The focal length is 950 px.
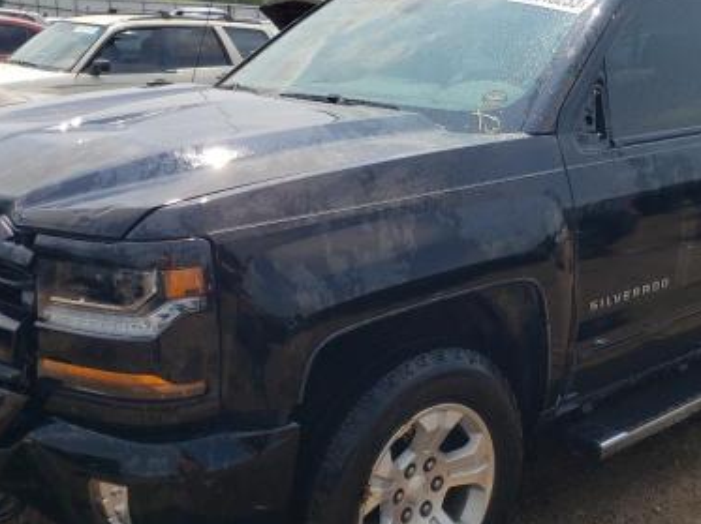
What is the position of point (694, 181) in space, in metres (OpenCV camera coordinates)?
(1.22, -0.29, 3.30)

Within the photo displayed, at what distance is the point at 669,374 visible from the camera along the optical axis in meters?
3.72

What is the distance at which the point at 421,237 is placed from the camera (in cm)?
255

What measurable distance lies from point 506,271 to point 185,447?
103 cm

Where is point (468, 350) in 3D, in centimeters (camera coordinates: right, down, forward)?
(35, 26, 281)

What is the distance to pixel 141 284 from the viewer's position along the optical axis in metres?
2.21

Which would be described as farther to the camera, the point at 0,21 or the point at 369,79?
the point at 0,21

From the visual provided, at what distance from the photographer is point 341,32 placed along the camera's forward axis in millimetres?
3843

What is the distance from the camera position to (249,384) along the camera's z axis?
2297 millimetres

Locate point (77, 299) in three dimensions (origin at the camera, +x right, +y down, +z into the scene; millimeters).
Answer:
(-630, 87, 2280)

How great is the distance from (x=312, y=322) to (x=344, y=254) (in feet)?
0.63

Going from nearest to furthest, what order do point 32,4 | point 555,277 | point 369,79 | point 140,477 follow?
point 140,477 < point 555,277 < point 369,79 < point 32,4

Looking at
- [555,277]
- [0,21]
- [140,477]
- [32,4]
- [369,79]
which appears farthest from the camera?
[32,4]

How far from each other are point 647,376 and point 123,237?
2.14 m

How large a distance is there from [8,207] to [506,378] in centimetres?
152

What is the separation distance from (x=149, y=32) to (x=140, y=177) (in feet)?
25.9

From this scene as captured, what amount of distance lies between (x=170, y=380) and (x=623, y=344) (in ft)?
5.56

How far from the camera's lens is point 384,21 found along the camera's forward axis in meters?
3.73

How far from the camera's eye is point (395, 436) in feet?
8.52

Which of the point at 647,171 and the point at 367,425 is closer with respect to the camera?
the point at 367,425

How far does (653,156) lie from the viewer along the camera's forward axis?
10.4ft

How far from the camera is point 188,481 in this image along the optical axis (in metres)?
2.26

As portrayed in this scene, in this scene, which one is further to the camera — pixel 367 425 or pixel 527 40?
pixel 527 40
